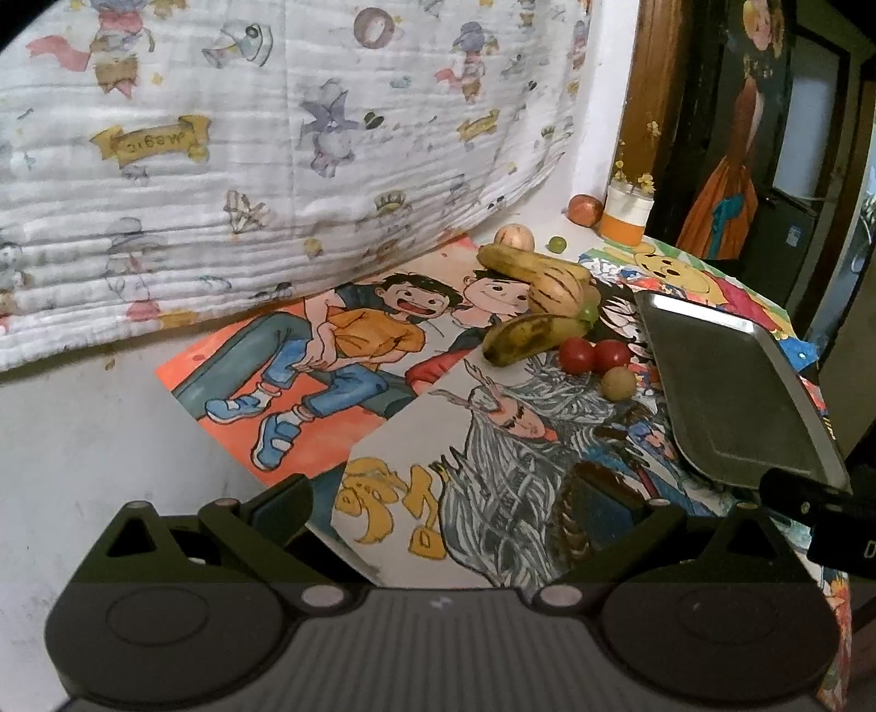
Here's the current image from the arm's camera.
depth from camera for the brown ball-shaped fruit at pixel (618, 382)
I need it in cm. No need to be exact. 27 centimetres.
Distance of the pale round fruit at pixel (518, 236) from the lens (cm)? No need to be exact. 44 centimetres.
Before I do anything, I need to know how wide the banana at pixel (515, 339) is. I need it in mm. 31 millimetres.
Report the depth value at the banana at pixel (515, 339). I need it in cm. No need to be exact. 28 centimetres.
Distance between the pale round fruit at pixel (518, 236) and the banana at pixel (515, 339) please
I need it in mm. 213 millimetres.
